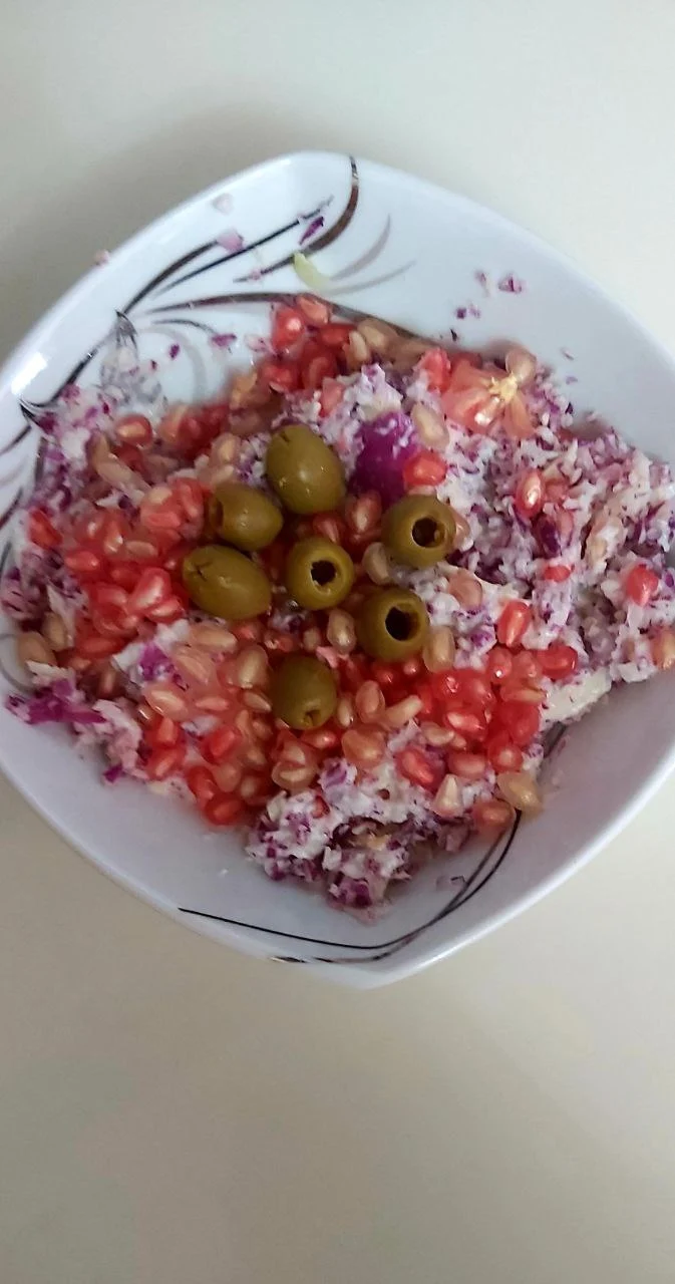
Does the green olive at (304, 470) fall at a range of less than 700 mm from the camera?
Yes
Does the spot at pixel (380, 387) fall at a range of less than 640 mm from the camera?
Yes
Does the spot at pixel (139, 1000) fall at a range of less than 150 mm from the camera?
No
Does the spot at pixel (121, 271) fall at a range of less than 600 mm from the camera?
Yes
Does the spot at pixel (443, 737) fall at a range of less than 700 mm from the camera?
Yes
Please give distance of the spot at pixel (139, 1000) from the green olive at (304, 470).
Approx. 5.2 in
